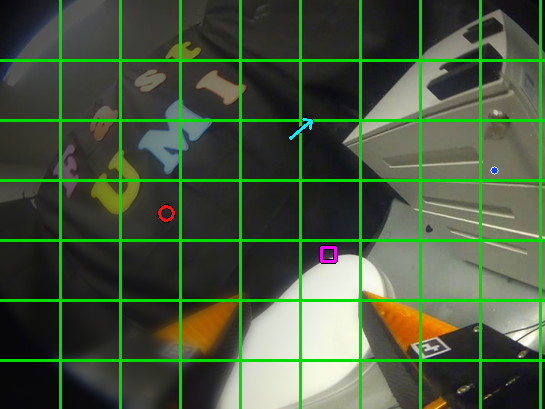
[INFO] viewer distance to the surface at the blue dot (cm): 15.2
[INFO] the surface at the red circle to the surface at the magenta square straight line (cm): 85.0
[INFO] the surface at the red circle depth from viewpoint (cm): 103.5
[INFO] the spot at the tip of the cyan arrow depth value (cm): 116.0
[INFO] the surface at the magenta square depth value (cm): 112.4
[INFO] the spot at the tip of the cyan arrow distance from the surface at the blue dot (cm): 112.2
